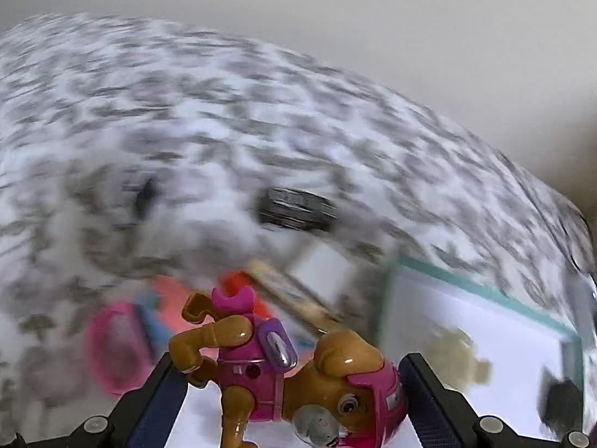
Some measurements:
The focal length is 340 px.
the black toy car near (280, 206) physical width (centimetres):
3.3
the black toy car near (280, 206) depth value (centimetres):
27.4
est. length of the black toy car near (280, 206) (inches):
2.8
